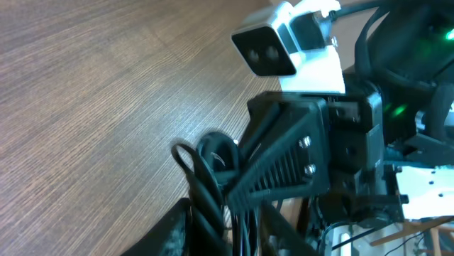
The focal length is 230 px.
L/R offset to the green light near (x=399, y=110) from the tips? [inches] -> Right 5.1 in
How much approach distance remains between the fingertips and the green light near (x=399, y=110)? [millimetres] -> 89 mm
